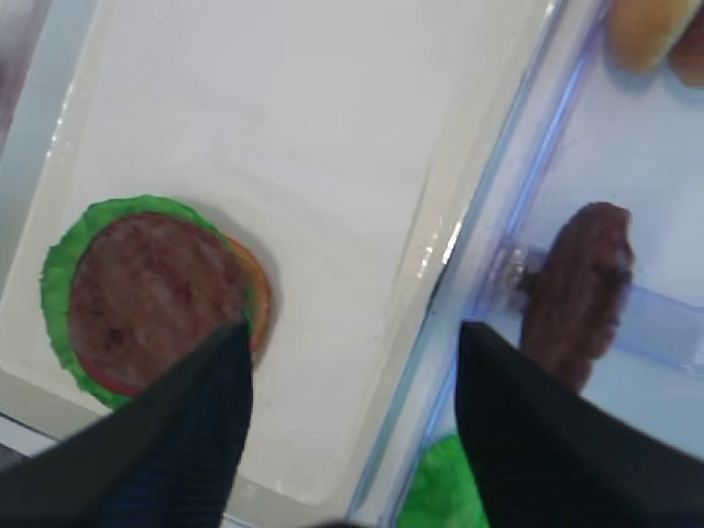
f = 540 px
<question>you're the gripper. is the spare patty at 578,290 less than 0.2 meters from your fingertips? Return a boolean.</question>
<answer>True</answer>
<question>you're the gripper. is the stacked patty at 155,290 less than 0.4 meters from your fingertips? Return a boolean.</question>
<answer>True</answer>
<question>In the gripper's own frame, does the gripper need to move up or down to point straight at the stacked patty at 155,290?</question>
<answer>Down</answer>
